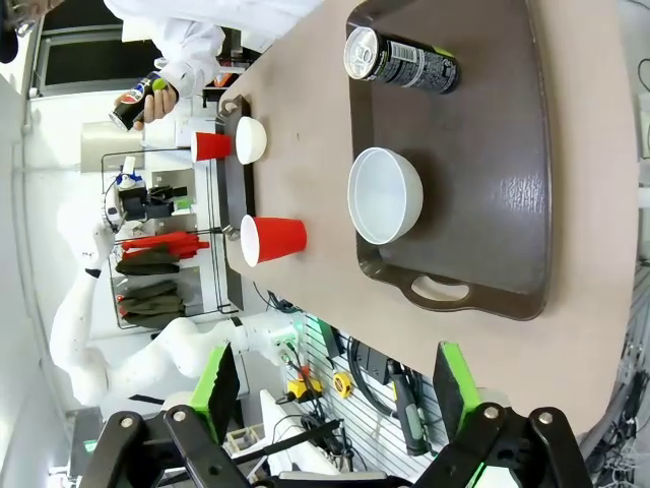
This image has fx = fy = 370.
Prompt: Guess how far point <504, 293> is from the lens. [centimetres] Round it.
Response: 34 cm

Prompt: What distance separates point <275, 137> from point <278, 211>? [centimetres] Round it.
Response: 17 cm

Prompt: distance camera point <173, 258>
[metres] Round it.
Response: 3.92 m

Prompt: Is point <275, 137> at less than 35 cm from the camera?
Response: nope

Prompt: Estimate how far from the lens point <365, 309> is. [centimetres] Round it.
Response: 57 cm

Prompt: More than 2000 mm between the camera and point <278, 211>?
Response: nope

